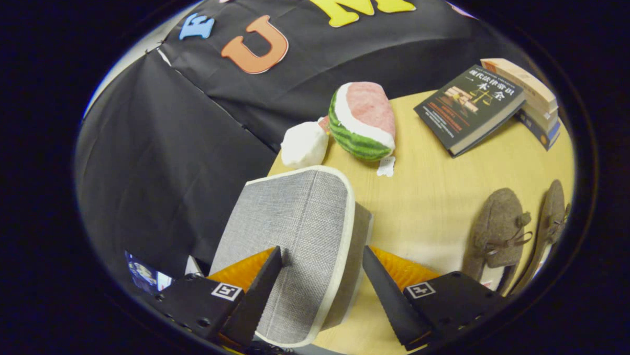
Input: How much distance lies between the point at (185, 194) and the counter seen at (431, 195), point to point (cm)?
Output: 108.8
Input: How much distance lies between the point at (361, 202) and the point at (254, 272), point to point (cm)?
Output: 27.2
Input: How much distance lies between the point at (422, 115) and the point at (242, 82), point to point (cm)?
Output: 78.7
